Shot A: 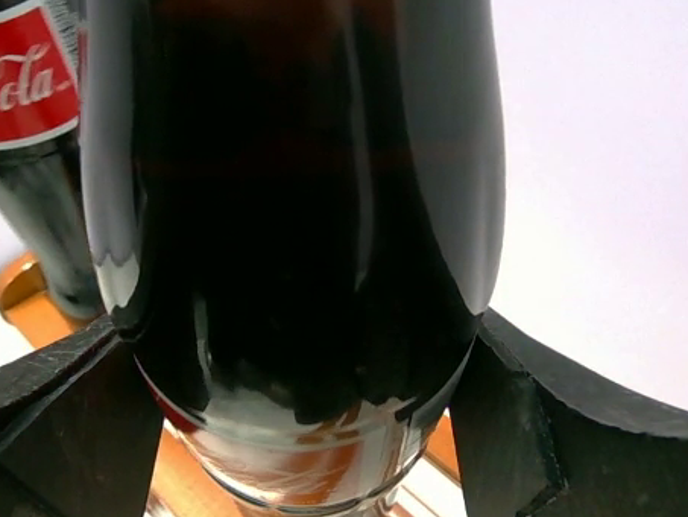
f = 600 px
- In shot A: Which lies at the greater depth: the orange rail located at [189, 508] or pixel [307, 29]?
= orange rail located at [189, 508]
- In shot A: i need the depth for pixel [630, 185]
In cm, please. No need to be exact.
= 32
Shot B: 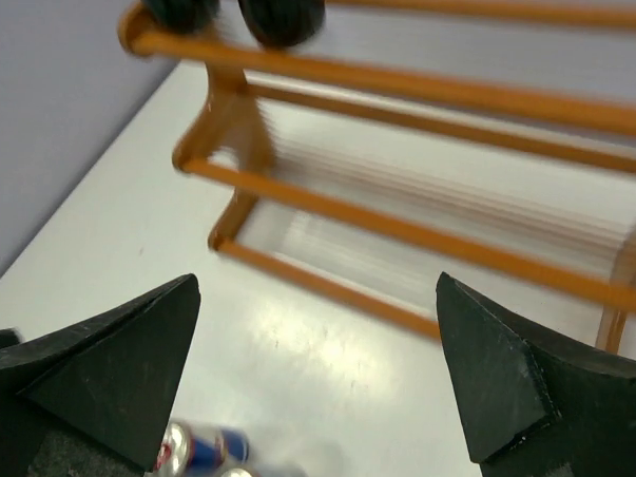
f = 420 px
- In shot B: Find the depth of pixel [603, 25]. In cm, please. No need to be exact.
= 26
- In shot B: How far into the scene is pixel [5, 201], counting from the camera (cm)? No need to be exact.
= 68
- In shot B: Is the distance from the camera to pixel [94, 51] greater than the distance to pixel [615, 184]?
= Yes.
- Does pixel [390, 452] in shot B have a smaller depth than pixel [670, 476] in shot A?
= No.
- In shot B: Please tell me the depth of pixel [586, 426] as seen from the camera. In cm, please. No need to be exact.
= 6
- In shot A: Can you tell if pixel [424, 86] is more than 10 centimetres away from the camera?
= No.
